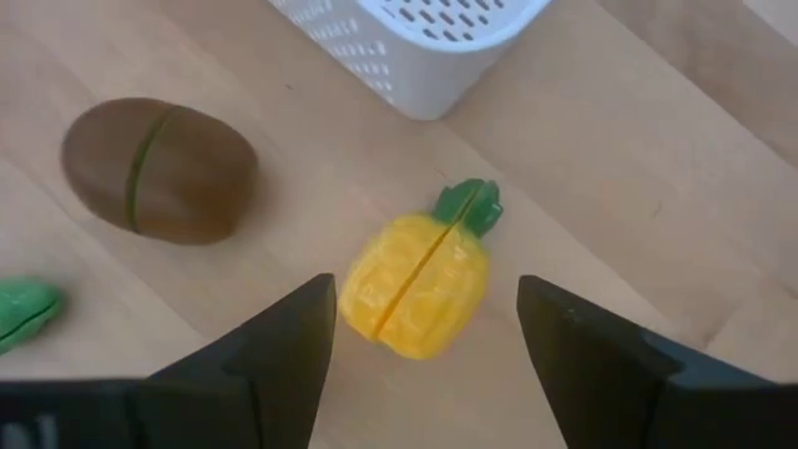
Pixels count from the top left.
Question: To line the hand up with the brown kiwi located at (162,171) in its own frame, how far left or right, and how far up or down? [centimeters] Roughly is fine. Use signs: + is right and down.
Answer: [-9, -2]

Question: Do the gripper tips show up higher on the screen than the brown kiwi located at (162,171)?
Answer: no

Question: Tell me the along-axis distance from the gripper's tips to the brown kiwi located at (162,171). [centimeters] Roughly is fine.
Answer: 4

